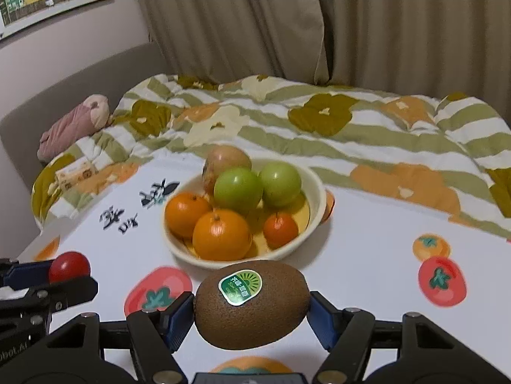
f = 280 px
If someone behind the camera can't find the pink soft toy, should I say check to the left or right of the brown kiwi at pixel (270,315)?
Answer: Left.
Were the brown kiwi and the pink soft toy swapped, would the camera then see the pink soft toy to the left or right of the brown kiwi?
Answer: Right.
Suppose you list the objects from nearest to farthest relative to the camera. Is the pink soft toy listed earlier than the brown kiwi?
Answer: No.
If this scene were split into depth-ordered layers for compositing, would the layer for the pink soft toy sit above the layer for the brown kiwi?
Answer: No.
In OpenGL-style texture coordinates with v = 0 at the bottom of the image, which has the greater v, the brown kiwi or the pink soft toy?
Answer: The pink soft toy.
